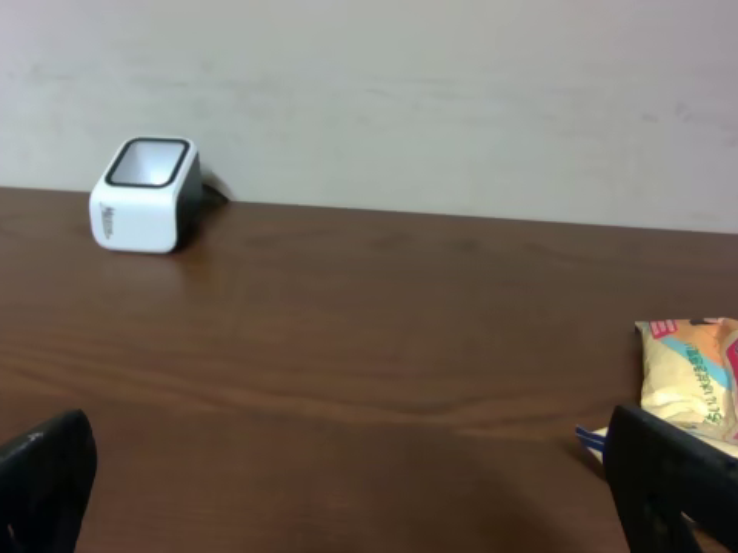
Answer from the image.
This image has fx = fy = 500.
What's the camera-distance offset of the point at (x=432, y=407) beyond the point at (x=500, y=527)? [mm] Roughly is fine. Return JSON.
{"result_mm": 68}
quick check: the point at (x=592, y=237) or the point at (x=297, y=372) closer to cam? Return JSON.
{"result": "point at (x=297, y=372)"}
Looking at this photo, what's the depth of the point at (x=451, y=378)? [mm] Roughly is fine. Return JSON.
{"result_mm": 356}
From where this photo was taken, how far away is the point at (x=100, y=309)? [mm] Roughly is fine. Return JSON.
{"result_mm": 396}
what is distance between the point at (x=432, y=407) and the point at (x=592, y=237)
[mm] Roughly is fine. Return JSON.
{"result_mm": 341}
Calculate the distance from the point at (x=297, y=372) to the point at (x=451, y=378). [mm] Roughly is fine. Return JSON.
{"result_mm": 109}
